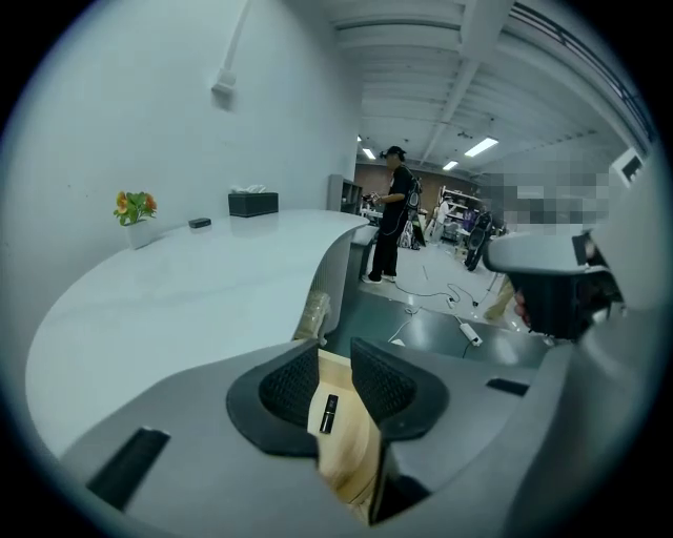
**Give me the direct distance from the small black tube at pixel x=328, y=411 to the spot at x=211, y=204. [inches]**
~30.0in

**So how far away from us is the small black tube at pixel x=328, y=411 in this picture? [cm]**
~23.1cm

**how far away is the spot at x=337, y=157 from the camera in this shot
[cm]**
~142.6cm

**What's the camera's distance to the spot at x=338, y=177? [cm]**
~136.1cm

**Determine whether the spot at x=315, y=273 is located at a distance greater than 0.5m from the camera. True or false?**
false

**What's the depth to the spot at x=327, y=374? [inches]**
~10.8in

